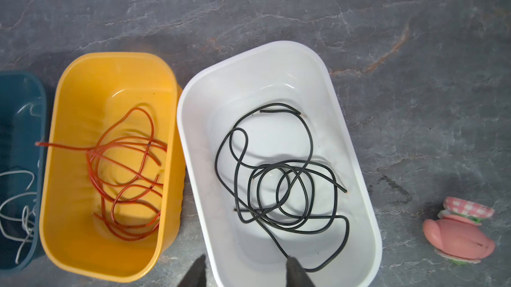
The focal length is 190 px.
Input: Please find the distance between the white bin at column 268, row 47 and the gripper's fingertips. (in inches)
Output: 7.5
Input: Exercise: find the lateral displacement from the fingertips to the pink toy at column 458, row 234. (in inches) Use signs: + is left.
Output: -8.5
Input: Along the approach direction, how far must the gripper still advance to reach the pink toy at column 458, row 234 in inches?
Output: 2.9
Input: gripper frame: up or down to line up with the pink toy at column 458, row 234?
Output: down
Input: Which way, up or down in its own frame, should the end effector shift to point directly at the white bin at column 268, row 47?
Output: up
